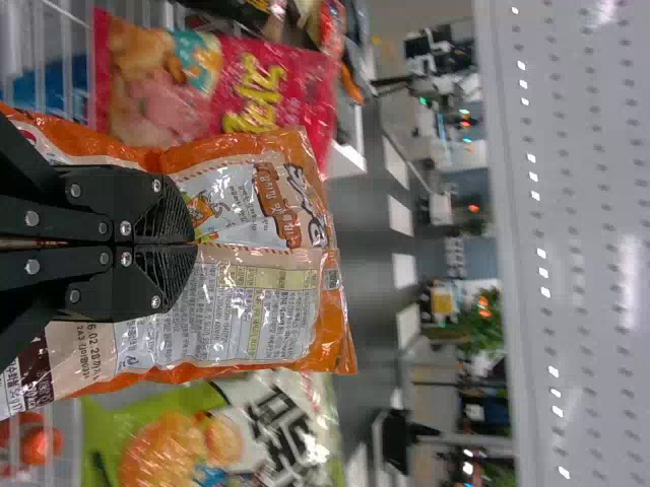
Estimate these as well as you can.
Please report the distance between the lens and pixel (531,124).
I'd say 12.9 inches.
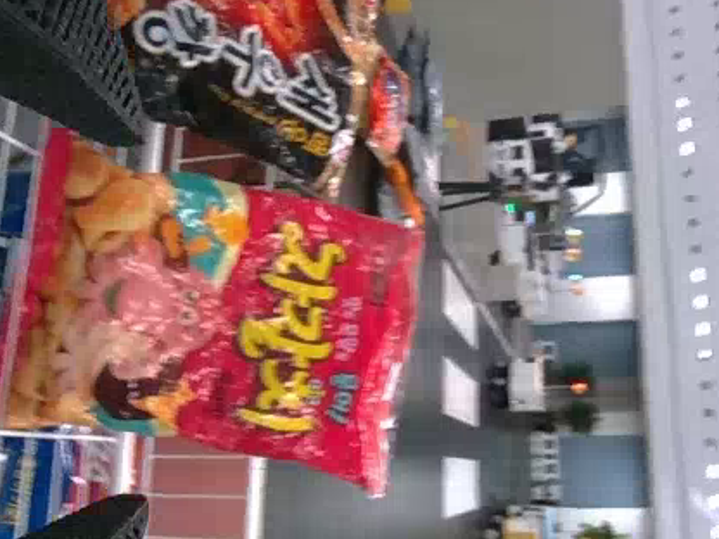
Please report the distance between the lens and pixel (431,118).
I'd say 69.8 inches.
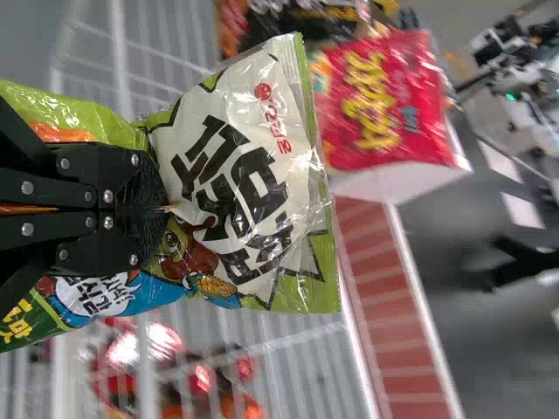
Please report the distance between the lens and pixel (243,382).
I'd say 18.4 inches.
